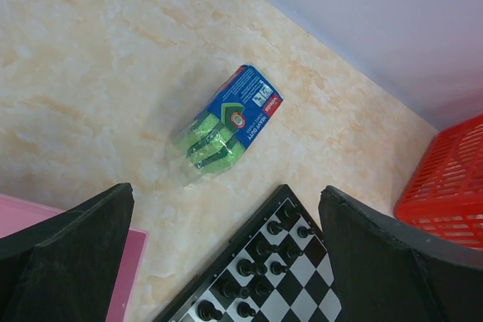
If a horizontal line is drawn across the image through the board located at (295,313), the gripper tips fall above it.
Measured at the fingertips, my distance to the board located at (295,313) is 31.5 centimetres.
